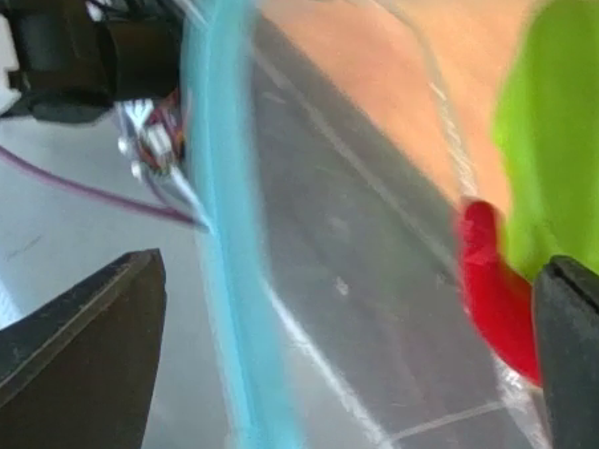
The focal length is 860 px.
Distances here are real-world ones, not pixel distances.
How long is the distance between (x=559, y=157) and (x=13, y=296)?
0.829 m

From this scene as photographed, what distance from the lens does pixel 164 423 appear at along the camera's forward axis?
29.79 inches

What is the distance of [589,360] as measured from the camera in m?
0.111

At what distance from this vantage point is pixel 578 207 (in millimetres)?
239

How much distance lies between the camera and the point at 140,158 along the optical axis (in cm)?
70.2

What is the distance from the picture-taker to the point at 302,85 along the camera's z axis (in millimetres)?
553

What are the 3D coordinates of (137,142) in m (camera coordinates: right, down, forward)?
(-0.130, -0.067, 0.701)

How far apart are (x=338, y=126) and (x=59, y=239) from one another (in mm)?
418

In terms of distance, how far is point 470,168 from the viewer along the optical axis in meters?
0.461

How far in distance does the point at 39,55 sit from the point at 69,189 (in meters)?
0.281

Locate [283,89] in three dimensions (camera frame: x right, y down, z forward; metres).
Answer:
(-0.010, -0.090, 0.564)

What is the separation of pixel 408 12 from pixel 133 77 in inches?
8.56

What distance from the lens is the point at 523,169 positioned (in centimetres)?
24.9

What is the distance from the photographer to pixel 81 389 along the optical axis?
109 millimetres

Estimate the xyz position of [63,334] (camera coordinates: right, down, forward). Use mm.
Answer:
(-28, 13, 106)

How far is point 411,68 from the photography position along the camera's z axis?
48.1 centimetres
